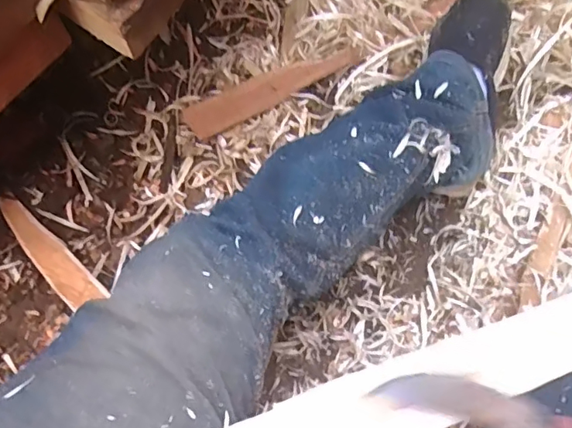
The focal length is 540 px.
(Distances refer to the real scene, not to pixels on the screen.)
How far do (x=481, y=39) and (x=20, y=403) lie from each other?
0.587 meters

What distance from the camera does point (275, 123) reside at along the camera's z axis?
2.204 ft

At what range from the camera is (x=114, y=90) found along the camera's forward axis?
64.9cm

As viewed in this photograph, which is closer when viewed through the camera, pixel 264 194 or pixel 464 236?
pixel 264 194

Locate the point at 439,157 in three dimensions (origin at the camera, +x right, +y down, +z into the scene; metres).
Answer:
(0.165, -0.061, 0.584)

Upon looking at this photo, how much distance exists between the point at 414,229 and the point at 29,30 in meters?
0.467

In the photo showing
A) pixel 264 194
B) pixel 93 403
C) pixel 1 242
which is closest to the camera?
pixel 93 403

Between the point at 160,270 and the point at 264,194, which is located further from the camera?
the point at 264,194

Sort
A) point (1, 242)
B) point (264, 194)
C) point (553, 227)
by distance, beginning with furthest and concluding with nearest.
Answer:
point (553, 227), point (1, 242), point (264, 194)

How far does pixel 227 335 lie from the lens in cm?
38.2

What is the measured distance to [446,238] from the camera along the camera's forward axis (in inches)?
27.05

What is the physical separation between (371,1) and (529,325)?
0.512 m

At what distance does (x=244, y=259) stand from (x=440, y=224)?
1.106 ft

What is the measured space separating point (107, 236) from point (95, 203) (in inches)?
1.65

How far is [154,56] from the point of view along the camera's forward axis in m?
0.670

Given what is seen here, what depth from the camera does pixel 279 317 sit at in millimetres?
427

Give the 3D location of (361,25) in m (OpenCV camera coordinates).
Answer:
(0.096, -0.242, 0.695)

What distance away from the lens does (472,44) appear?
24.54 inches

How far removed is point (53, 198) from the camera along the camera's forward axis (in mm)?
606

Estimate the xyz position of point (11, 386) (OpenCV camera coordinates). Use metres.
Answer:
(-0.191, 0.121, 0.371)

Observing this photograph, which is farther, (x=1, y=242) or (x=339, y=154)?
(x=1, y=242)

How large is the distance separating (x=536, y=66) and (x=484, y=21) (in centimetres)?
17.4

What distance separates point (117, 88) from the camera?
2.136 feet
